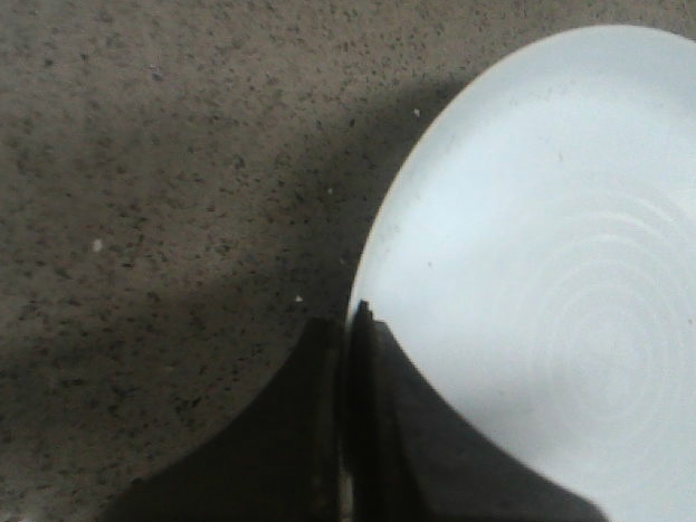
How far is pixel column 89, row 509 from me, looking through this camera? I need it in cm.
15.1cm
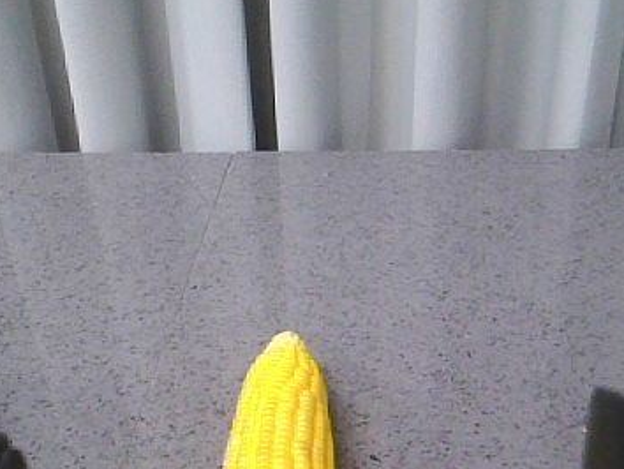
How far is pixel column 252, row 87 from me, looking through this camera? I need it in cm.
73.7cm
